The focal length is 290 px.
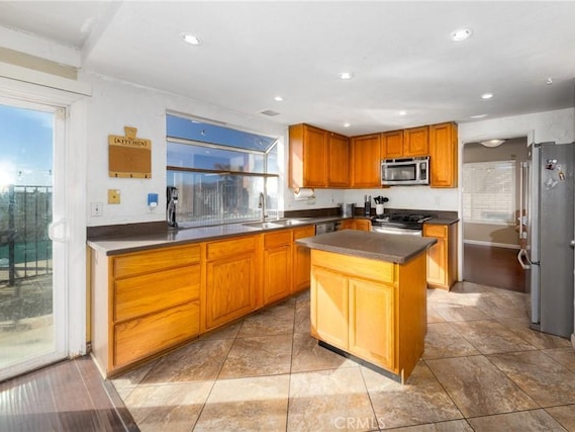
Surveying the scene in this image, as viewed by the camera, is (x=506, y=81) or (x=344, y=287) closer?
(x=344, y=287)

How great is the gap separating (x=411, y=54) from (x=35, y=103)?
277 centimetres

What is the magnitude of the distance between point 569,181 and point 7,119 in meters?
4.45

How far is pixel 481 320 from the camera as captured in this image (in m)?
2.79

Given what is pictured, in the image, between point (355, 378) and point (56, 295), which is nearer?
point (355, 378)

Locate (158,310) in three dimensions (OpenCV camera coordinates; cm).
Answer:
(-98, 72, 224)

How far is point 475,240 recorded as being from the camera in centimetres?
678

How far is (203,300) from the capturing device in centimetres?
253

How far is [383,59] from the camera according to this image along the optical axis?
2.13 metres

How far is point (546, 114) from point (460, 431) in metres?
3.79

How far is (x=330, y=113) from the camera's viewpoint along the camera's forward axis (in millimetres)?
3553

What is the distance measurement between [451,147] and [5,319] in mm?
4933

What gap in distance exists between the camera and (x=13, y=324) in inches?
86.3

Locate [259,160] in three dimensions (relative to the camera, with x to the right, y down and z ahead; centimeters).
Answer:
(-38, -77, 399)

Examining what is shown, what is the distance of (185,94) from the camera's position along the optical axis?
2946 mm

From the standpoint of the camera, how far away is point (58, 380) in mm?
2062

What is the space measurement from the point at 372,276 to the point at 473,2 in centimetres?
167

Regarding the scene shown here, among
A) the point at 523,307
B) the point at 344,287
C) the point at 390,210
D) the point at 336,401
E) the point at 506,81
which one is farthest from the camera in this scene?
the point at 390,210

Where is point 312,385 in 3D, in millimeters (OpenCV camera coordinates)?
(175, 1141, 1910)

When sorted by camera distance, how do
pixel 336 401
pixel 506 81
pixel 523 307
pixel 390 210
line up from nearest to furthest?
pixel 336 401 → pixel 506 81 → pixel 523 307 → pixel 390 210

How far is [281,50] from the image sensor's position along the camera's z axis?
202cm

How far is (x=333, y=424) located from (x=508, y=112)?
393 centimetres

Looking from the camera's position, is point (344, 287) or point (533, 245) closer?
point (344, 287)
